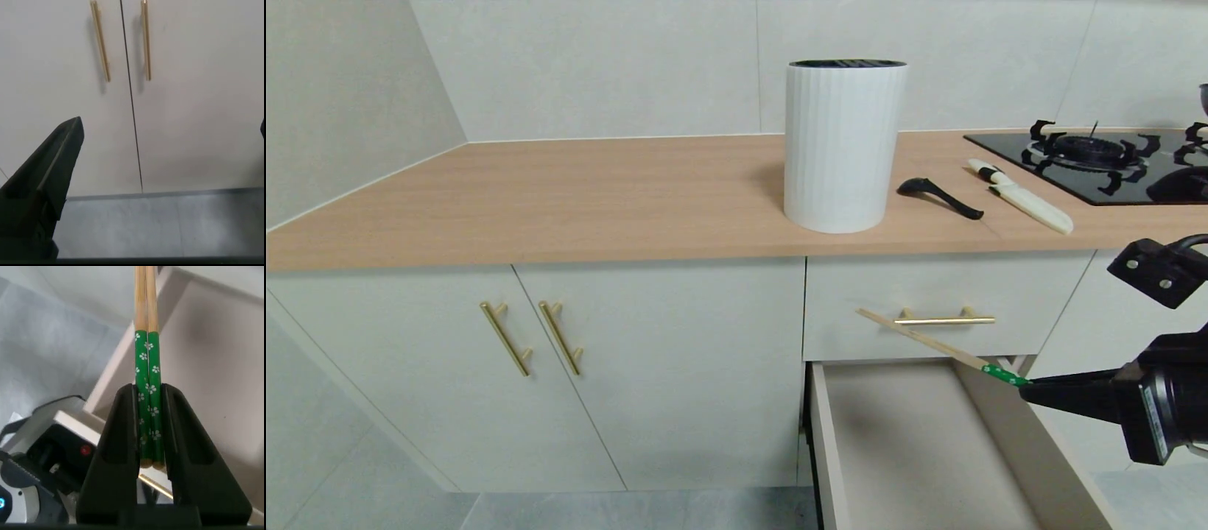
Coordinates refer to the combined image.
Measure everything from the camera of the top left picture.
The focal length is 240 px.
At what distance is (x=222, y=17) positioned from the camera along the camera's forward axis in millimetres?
395

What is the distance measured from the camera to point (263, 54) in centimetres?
44.0

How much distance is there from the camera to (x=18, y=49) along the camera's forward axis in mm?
449

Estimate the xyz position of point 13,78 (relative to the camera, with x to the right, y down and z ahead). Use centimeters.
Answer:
(-23.1, -10.5, 49.2)

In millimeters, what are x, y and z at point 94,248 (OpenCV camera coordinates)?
(-120, 372, 772)

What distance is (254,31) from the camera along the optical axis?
41.2 centimetres

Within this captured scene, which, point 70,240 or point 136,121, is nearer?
point 136,121

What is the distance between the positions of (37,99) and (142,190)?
414 millimetres

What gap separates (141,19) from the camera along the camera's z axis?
40.2 centimetres

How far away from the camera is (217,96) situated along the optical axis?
0.511 metres

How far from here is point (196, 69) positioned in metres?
0.466

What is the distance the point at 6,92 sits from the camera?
51.4 cm

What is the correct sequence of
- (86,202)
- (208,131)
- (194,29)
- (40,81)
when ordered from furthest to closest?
(86,202)
(208,131)
(40,81)
(194,29)

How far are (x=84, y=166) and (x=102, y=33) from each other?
374 millimetres

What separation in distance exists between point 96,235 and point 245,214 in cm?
52.0

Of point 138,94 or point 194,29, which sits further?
point 138,94

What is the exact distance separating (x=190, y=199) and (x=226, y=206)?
0.131 m
